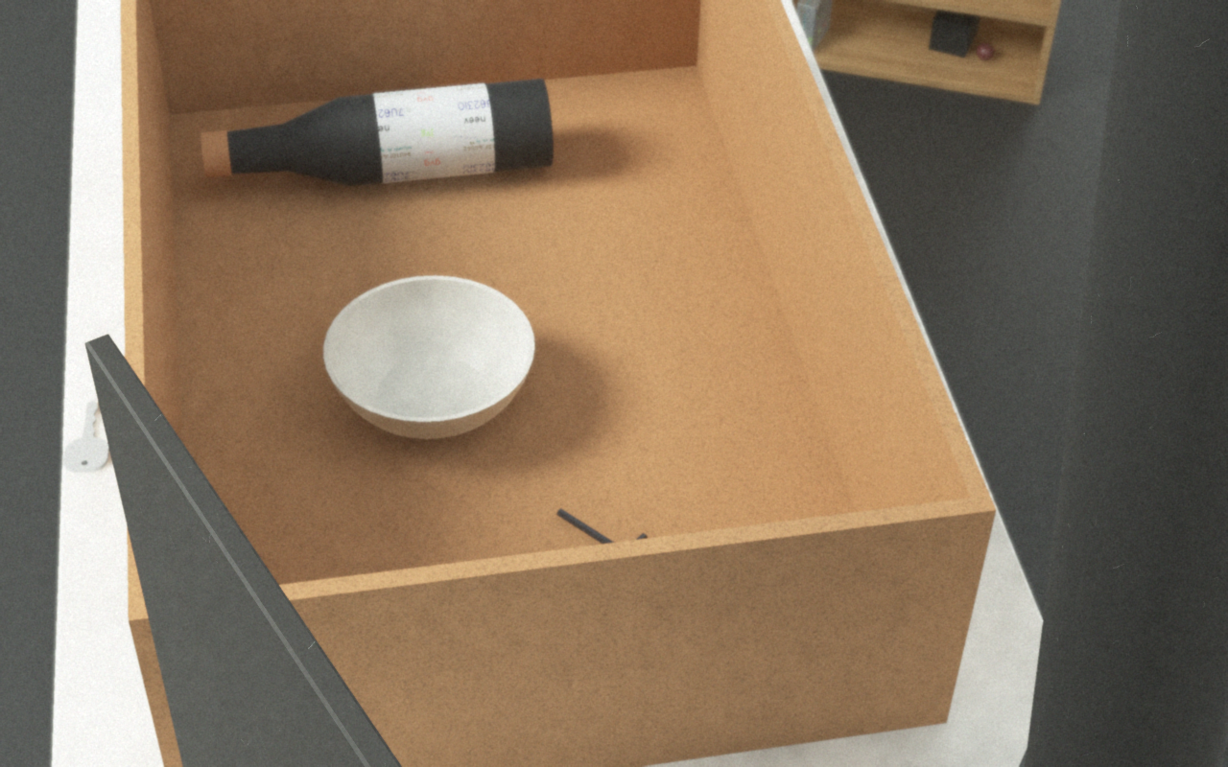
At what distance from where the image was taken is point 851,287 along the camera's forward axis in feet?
3.638

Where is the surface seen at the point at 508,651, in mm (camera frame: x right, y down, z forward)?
(-50, 127, 944)

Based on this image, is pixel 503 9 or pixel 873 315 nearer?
pixel 873 315

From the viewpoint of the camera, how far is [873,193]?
8.809 feet

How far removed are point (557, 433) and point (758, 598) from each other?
275mm

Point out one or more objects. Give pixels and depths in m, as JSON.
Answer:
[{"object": "bottle", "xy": [398, 136], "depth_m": 1.318}, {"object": "bowl", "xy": [429, 355], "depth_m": 1.234}]

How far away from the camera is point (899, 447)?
105.1 centimetres

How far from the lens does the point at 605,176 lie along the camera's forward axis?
136.9 cm

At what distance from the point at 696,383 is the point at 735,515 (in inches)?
4.32

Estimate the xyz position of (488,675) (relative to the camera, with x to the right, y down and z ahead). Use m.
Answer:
(-0.060, 0.140, 0.954)

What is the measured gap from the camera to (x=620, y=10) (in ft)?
4.643

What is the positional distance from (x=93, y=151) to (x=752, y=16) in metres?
0.468

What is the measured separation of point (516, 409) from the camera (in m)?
1.209

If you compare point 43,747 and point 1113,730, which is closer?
point 1113,730

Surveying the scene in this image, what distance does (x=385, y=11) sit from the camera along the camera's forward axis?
1.380m

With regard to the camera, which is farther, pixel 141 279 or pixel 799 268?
pixel 799 268

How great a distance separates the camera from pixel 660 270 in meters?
1.301

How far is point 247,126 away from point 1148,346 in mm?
957
